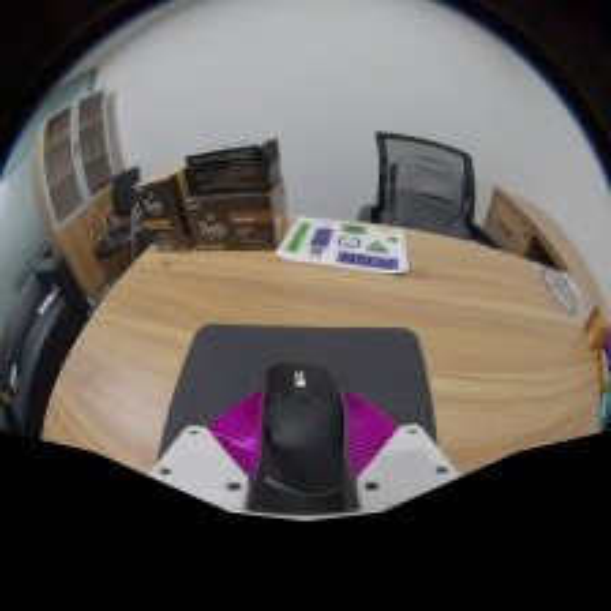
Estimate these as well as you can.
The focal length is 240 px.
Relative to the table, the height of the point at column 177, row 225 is 0.060 metres.
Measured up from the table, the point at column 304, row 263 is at 0.000 metres.
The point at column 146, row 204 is 0.112 metres above the table.
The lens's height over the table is 0.216 metres.
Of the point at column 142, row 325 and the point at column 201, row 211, the point at column 142, row 325 is lower.
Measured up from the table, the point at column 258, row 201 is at 0.088 metres.
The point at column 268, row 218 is 0.060 metres above the table.
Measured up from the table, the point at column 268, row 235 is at 0.031 metres.
